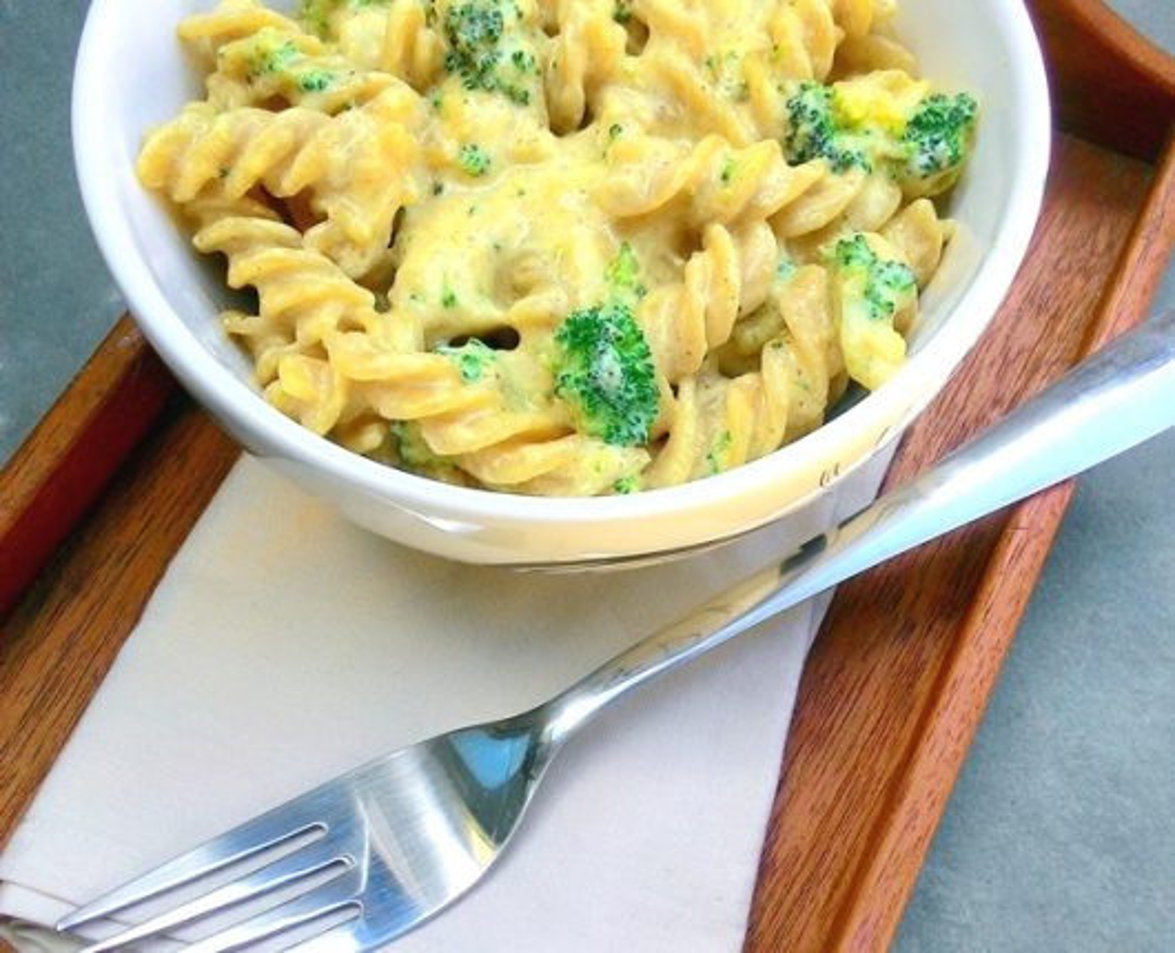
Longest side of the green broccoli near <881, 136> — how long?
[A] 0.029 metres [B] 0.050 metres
[A] 0.029 metres
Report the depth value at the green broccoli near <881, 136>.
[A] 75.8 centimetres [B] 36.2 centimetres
[B] 36.2 centimetres
